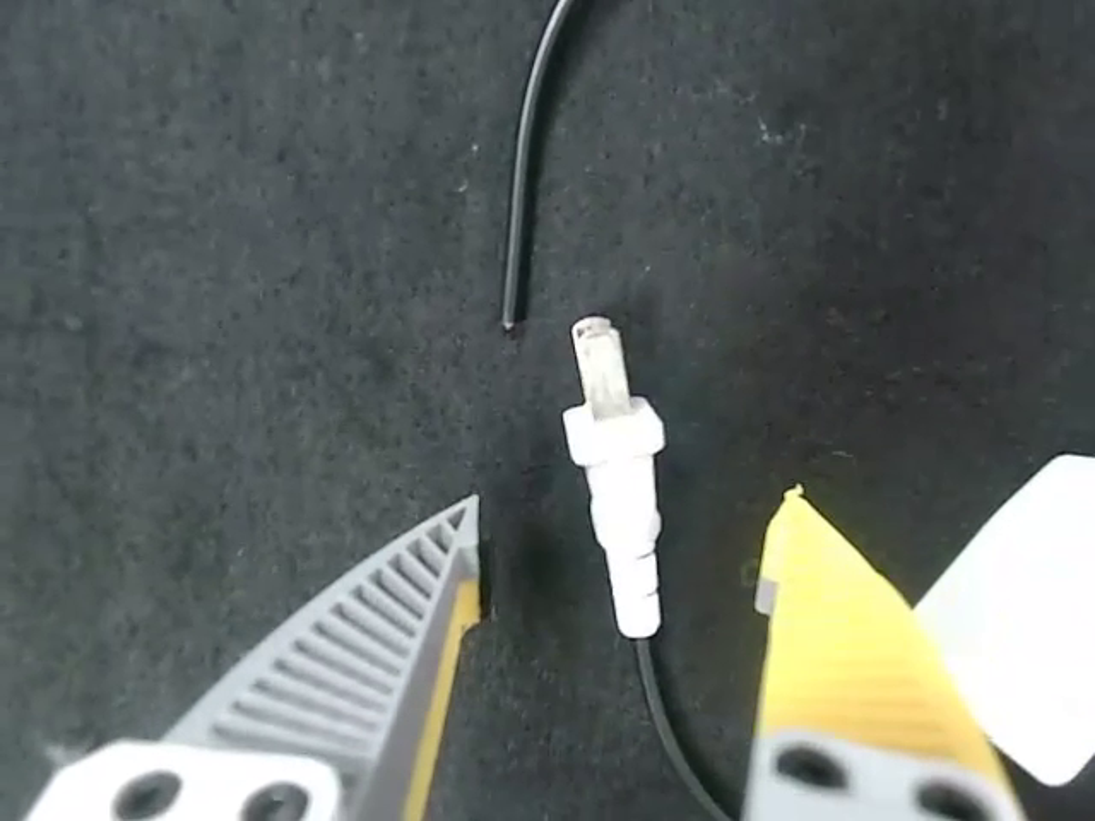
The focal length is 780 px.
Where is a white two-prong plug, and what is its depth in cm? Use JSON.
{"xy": [615, 498], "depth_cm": 12.8}
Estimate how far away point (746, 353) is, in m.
0.14
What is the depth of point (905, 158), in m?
0.14
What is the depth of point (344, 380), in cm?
13.7
